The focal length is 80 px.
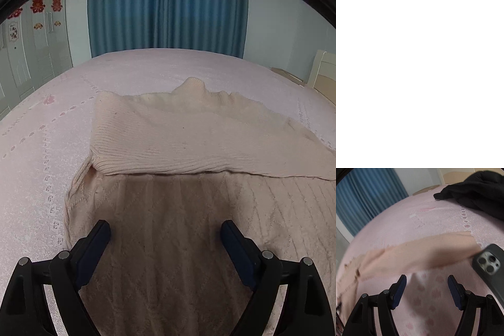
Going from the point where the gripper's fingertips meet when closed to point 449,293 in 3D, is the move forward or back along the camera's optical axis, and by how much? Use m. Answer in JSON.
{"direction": "back", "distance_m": 0.026}

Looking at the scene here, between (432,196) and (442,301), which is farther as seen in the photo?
(432,196)

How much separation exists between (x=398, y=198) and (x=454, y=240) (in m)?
2.095

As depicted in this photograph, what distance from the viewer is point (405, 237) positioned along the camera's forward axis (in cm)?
25.0

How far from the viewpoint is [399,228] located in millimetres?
312

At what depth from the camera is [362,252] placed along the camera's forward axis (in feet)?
1.161

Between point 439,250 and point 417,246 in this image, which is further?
point 417,246

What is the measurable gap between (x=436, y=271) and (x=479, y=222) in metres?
0.184

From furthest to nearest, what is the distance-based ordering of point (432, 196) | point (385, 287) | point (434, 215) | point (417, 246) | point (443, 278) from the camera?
point (432, 196), point (434, 215), point (417, 246), point (385, 287), point (443, 278)

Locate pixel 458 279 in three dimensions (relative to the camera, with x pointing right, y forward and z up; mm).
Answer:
(58, 108, -43)

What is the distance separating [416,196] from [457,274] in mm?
1001

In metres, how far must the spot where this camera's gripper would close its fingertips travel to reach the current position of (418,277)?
0.021

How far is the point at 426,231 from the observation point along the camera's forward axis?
0.222 metres

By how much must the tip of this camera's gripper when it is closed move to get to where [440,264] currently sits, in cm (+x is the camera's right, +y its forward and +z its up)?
(2.4, 1.2, 2.1)

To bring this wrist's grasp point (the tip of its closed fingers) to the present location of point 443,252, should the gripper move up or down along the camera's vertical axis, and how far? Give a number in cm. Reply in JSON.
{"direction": "up", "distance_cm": 4.4}

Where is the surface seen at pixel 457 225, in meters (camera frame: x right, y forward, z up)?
(0.100, 0.192, 0.075)

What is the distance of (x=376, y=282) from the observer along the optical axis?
0.175 meters

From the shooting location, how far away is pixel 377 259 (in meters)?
0.236

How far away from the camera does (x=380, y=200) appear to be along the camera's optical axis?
1.529 meters

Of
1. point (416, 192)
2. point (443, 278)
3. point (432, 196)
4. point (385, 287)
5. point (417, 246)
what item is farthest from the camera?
point (416, 192)

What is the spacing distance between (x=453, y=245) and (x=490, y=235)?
101 millimetres

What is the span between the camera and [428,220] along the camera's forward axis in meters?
0.266

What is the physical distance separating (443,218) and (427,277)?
0.196 metres

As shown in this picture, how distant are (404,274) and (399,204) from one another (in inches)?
39.49

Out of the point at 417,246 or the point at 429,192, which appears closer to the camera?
the point at 417,246

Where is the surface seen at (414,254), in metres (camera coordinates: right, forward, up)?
(-0.011, 0.181, -0.006)

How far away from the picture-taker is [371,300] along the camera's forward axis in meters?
0.058
